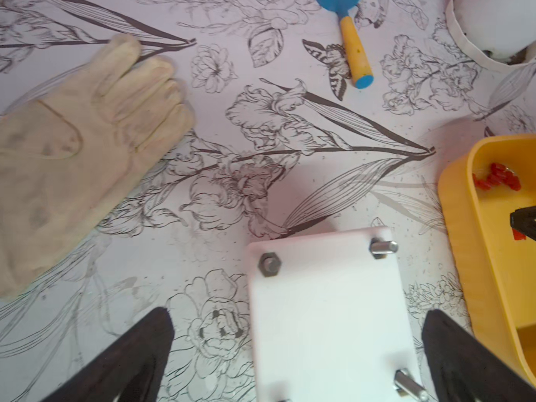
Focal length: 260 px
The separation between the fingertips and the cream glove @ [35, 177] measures 29.9 cm.
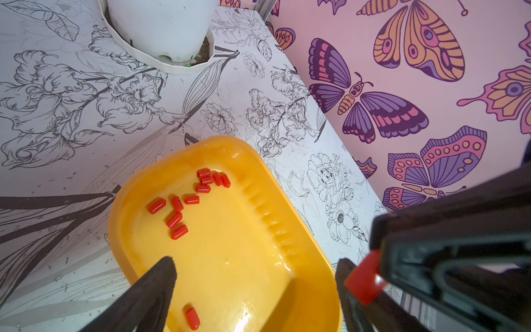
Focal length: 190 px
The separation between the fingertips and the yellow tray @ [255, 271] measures 17.1 cm.
